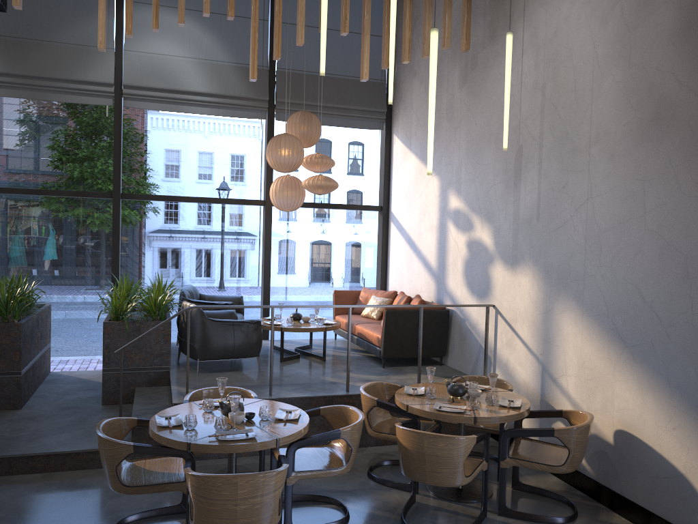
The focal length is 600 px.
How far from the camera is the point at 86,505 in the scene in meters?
4.50

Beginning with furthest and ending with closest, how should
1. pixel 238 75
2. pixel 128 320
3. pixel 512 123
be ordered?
pixel 238 75
pixel 128 320
pixel 512 123

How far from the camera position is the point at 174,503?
4.56m

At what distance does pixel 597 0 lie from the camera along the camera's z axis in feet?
16.3

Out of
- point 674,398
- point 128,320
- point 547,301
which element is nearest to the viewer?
point 674,398

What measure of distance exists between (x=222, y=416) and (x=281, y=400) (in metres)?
1.43

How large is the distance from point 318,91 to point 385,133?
3.92 feet

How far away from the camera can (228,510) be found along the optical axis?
10.7 ft

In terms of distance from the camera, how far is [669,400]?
4199 mm

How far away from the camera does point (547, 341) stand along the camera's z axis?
5.51m

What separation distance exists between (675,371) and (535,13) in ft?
11.7

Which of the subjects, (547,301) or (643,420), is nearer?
(643,420)

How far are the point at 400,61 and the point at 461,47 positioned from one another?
2495 mm

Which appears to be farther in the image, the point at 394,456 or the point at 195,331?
the point at 195,331

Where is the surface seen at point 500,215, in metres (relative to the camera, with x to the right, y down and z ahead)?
(1.58, -0.48, 6.30)

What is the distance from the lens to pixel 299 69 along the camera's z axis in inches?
348

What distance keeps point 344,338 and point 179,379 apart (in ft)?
9.13

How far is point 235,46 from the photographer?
28.0 ft

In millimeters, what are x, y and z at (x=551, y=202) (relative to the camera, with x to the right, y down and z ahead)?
(1838, -536, 5496)

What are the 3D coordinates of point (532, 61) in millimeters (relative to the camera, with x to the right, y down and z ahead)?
(1764, -1928, 5806)

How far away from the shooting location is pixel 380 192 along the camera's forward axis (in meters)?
9.41

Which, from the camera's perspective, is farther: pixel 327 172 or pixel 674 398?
pixel 327 172

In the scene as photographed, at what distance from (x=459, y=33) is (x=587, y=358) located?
4221 millimetres
